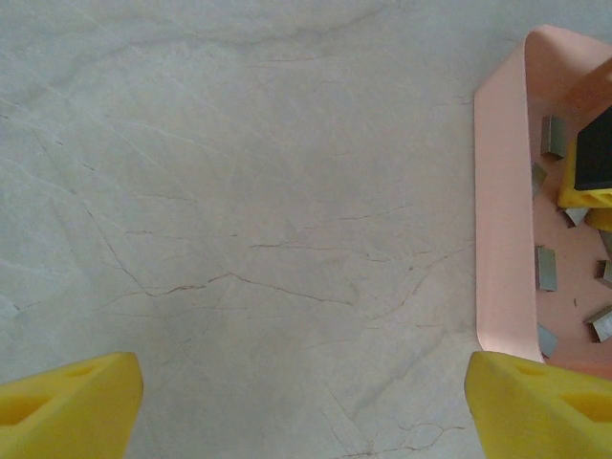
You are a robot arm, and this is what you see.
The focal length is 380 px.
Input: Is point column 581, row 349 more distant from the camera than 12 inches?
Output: no
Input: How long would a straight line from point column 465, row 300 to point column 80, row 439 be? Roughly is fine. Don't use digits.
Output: seven inches
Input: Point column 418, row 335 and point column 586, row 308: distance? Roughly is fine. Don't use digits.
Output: five inches
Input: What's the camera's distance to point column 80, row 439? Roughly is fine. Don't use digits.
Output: three inches
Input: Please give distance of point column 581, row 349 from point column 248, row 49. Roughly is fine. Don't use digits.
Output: ten inches
